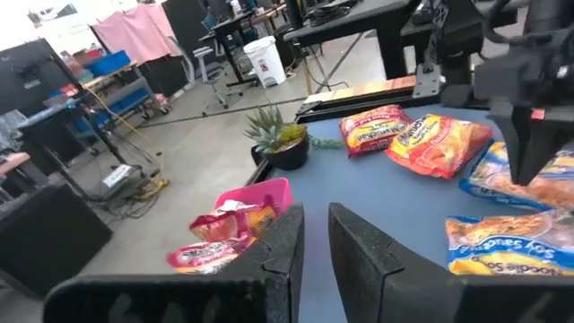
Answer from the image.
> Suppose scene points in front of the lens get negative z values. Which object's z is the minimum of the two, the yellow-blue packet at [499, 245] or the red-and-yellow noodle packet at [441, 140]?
The red-and-yellow noodle packet
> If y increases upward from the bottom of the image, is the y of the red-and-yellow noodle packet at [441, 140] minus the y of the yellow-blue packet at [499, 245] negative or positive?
Positive
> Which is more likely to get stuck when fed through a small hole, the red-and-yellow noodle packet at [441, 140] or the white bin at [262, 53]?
The white bin
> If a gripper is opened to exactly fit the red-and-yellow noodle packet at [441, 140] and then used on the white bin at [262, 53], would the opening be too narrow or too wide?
Too narrow
